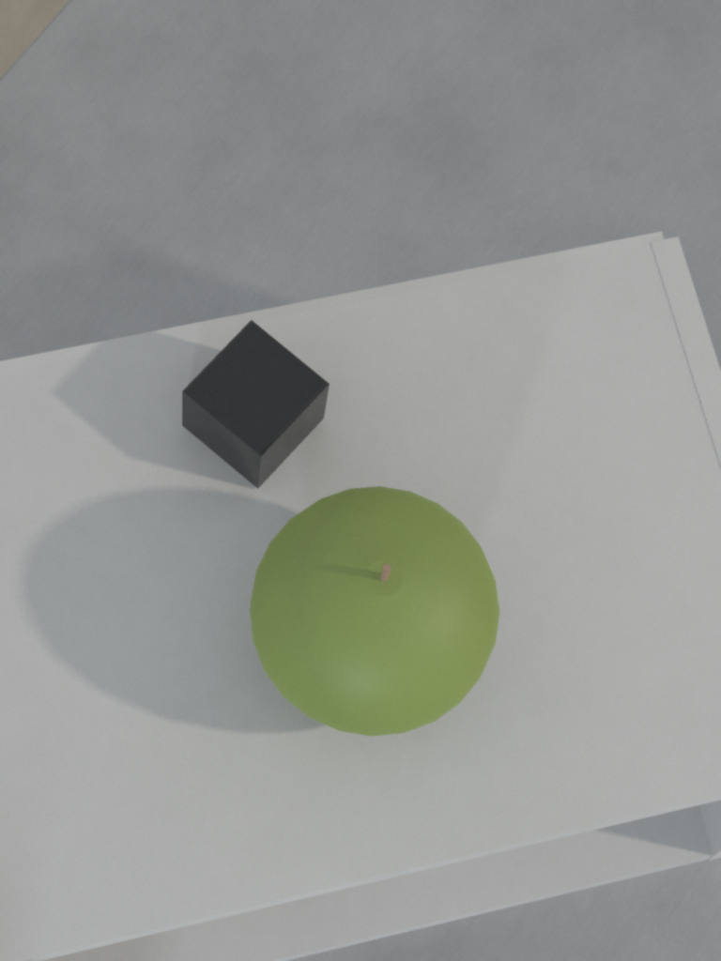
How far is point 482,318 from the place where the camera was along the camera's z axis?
0.802 meters

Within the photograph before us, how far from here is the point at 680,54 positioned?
1.034 metres

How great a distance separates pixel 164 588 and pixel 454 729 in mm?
107

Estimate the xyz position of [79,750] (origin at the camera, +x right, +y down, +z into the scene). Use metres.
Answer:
(-0.091, 0.088, 0.740)

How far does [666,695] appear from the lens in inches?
29.96

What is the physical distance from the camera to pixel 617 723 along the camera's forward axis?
757 millimetres

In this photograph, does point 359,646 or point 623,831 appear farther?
point 623,831

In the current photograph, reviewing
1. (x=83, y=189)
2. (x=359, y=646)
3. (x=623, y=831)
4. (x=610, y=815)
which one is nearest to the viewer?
(x=359, y=646)

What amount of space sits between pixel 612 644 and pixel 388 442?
0.338 ft

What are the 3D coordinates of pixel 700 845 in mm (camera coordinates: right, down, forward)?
(135, 145, 903)

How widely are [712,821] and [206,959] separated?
0.205m

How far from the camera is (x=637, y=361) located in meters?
0.801

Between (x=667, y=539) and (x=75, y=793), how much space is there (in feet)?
0.714

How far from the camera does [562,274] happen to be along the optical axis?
0.810 meters

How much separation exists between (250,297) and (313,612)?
0.312 metres

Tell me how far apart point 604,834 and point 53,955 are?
0.263 metres

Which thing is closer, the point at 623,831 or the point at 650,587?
the point at 650,587

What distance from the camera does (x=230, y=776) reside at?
74.1 centimetres

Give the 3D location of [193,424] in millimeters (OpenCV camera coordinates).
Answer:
(-56, -19, 768)

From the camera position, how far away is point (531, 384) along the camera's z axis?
795mm

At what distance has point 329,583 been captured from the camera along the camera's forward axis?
69.1cm

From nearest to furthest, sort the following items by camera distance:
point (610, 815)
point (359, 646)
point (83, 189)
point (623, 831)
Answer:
point (359, 646), point (610, 815), point (623, 831), point (83, 189)
